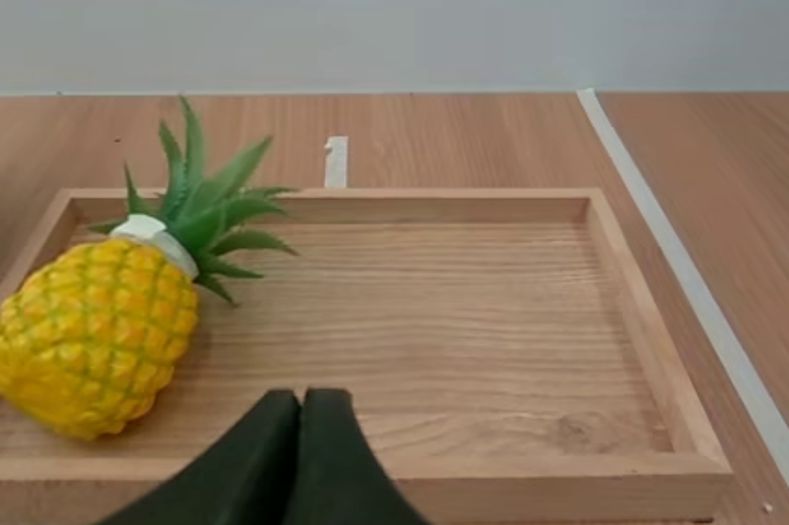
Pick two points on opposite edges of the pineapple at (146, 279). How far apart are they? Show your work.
Real size ~ 12.8 cm
Opposite edges: (28, 414), (270, 138)
Size in the image = sqrt((270 - 28)**2 + (414 - 138)**2) = 367 px
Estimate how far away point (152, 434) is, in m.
0.25
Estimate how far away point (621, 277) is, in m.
0.30
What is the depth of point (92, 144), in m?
0.43
